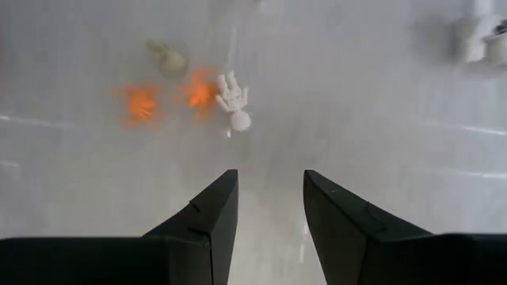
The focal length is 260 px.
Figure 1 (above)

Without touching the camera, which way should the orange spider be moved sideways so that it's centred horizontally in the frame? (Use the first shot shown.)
right
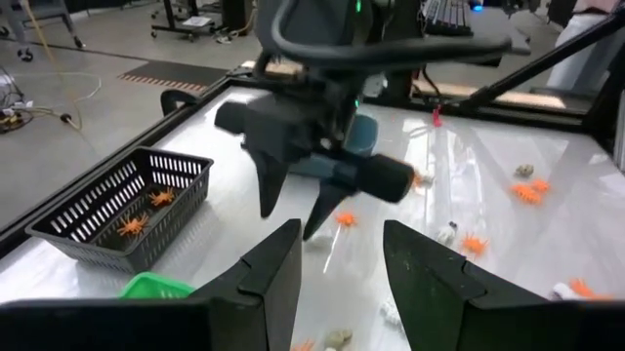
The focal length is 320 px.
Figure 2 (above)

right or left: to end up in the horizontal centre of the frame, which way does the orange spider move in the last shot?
right
